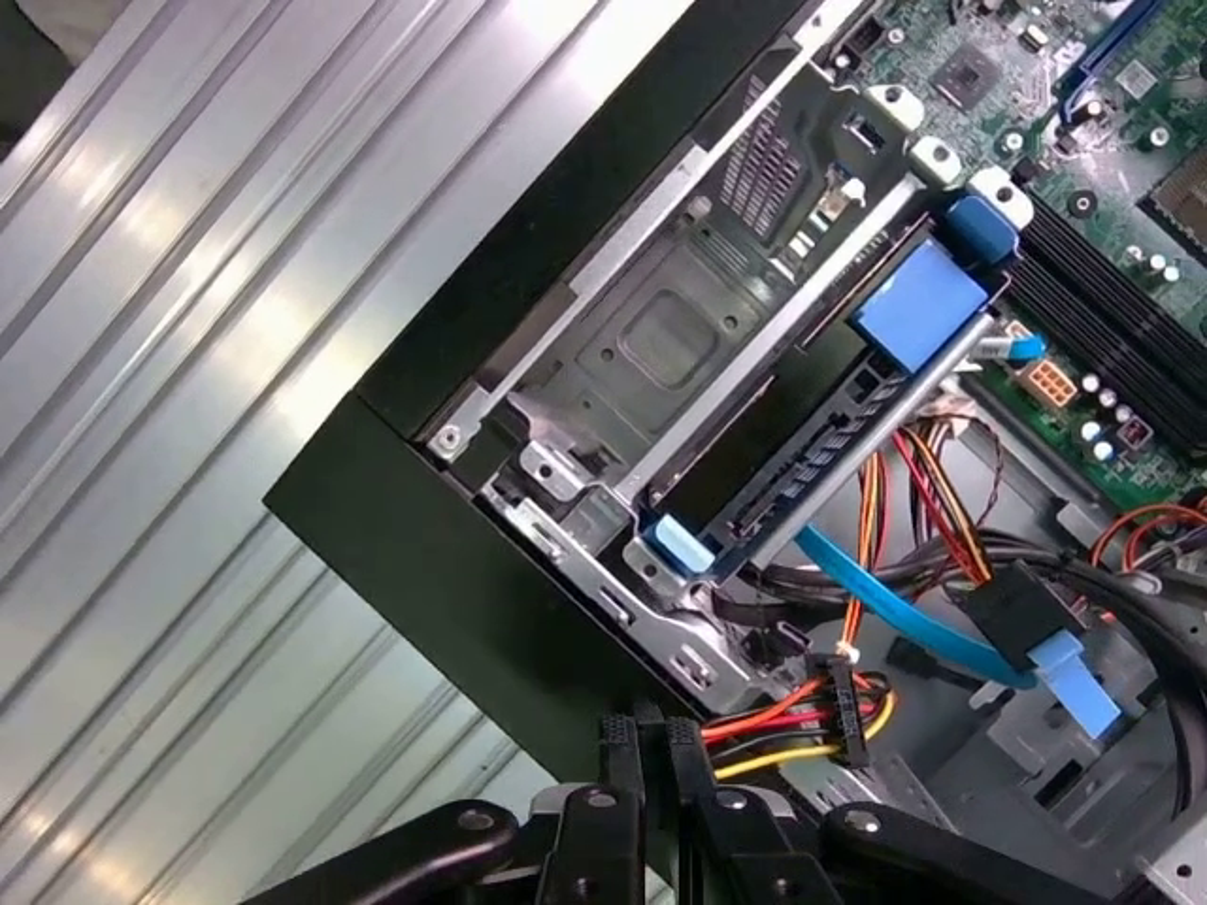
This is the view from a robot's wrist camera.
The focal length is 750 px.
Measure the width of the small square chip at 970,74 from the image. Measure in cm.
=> 2.2 centimetres
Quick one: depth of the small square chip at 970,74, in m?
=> 0.309 metres
